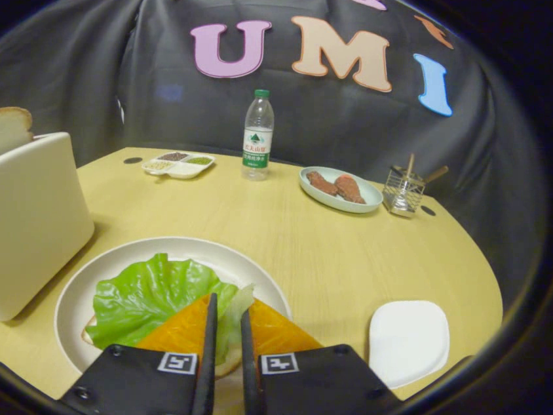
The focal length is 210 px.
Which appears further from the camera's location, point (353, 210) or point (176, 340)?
point (353, 210)

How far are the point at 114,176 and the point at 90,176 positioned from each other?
0.08 m

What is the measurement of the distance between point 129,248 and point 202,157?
44.6 centimetres

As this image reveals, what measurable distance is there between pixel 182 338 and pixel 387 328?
220 millimetres

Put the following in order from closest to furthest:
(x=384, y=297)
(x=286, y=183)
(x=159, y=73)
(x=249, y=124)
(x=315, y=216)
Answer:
(x=384, y=297), (x=315, y=216), (x=249, y=124), (x=286, y=183), (x=159, y=73)

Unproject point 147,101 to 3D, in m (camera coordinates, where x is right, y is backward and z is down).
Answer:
(-0.527, -0.696, -0.542)

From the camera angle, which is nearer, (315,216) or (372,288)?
(372,288)

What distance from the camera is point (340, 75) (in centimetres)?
62.8

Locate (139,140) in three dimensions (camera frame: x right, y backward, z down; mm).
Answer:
(-596, -781, -358)

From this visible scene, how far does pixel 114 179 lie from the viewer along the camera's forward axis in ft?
1.34

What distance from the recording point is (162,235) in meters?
0.28

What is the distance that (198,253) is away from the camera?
0.23 meters

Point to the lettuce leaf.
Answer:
[145,294]

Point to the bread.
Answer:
(88,333)

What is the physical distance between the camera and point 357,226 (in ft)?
1.31

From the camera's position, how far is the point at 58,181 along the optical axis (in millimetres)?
136

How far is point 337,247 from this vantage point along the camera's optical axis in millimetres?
327

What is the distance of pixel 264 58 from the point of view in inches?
24.54

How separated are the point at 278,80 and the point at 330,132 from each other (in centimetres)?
29.4
